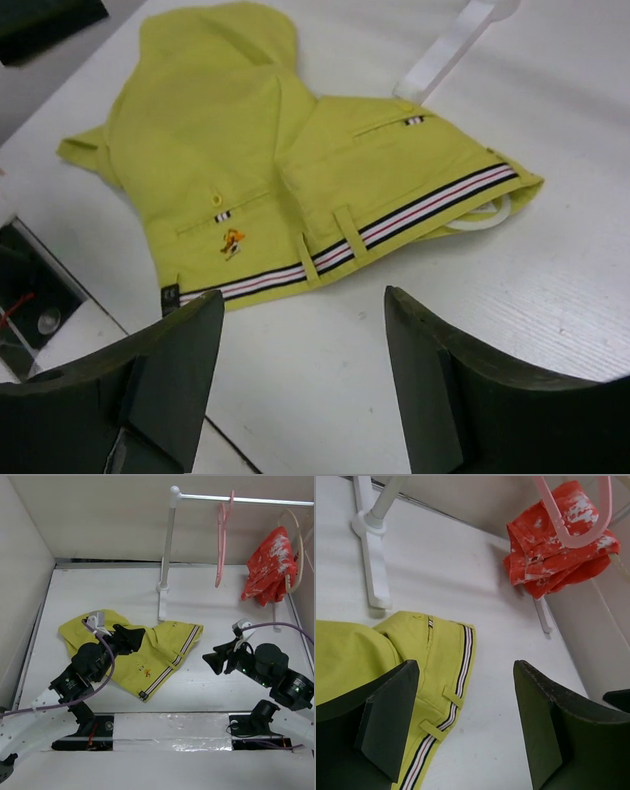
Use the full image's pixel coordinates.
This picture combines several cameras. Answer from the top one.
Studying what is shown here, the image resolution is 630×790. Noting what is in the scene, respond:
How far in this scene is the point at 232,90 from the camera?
428mm

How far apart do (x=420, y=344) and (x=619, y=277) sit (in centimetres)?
32.4

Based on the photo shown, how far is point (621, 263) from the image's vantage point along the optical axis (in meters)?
0.336

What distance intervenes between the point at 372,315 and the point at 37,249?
445mm

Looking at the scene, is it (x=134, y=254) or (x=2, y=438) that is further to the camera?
(x=134, y=254)

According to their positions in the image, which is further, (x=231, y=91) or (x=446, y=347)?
(x=231, y=91)

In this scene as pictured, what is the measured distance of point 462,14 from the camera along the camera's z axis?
1.524ft

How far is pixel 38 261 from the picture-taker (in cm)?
50.7

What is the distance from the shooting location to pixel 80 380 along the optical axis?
68mm

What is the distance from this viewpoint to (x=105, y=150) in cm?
52.2

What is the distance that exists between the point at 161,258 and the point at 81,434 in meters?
0.416

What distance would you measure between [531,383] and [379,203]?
0.298 m

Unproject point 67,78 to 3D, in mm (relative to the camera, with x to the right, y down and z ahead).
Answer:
(-438, -280, 721)

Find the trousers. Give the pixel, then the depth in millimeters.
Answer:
(244, 128), 412 millimeters

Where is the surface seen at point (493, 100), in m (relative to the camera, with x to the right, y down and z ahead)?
(0.190, -0.146, 0.433)

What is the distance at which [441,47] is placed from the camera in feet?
1.491

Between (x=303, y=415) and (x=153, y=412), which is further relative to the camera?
(x=303, y=415)

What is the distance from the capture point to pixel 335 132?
37.0 cm
